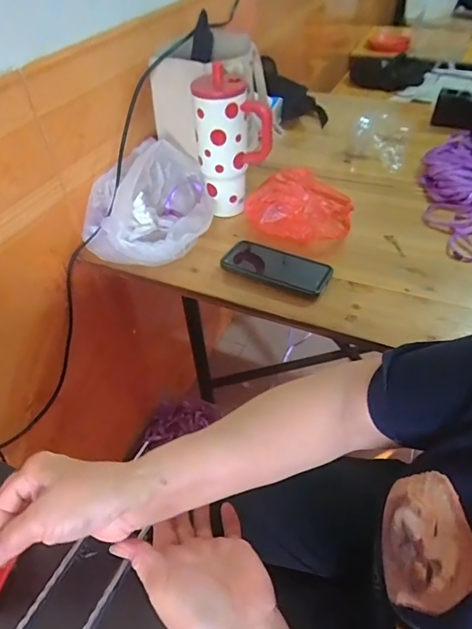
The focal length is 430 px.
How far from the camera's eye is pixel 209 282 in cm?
65.5

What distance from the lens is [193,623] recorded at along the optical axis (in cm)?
28.5

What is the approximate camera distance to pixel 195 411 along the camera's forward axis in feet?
3.852

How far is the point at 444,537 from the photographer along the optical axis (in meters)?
0.282

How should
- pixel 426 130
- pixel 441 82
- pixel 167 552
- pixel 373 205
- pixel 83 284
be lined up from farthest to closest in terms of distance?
pixel 441 82, pixel 426 130, pixel 83 284, pixel 373 205, pixel 167 552

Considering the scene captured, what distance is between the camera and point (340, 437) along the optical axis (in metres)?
0.379

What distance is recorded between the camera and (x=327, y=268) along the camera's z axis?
0.650 metres

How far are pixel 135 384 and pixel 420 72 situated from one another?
1.705 meters

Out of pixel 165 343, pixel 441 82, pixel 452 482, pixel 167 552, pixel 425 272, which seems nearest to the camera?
pixel 452 482

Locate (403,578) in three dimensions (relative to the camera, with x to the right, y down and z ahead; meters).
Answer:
(0.119, 0.188, 0.305)

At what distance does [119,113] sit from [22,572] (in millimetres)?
689

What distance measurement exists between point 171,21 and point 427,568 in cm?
95.0

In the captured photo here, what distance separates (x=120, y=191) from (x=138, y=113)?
0.814 feet

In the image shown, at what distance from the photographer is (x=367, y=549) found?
48.8 centimetres

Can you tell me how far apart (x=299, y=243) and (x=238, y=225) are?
11.1 cm

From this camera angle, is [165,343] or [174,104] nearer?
[174,104]

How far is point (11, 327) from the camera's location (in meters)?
0.646

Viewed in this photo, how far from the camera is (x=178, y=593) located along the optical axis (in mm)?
296

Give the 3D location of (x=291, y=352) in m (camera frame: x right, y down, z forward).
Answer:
(0.190, 0.131, 1.471)

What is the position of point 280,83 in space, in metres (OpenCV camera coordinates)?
(0.106, -0.552, 1.021)

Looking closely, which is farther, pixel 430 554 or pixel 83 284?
pixel 83 284

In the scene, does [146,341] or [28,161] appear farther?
[146,341]

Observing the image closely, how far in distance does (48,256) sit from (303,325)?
0.418m
